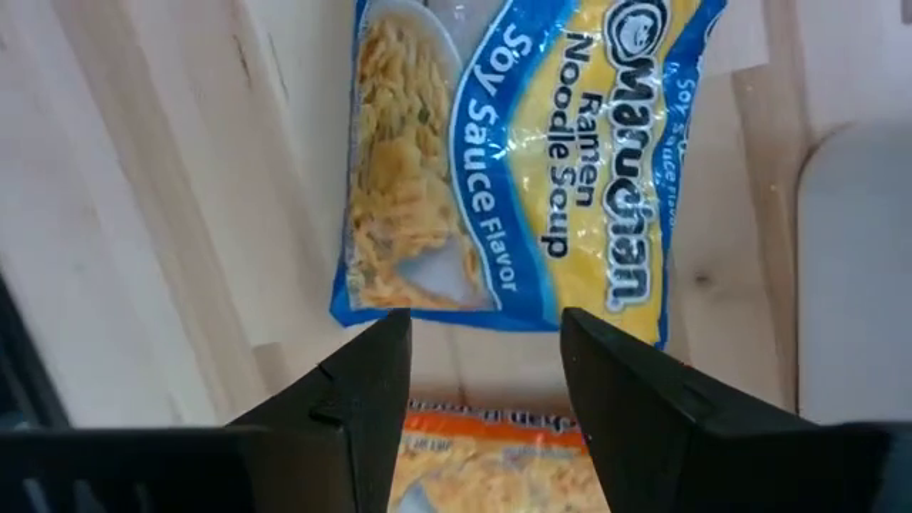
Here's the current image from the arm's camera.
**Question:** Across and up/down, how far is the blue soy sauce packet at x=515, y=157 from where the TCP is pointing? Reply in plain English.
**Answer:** You point straight at the blue soy sauce packet at x=515, y=157 after moving 8 millimetres to the right and 34 millimetres up.

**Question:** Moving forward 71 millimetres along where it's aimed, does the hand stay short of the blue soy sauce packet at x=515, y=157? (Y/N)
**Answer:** N

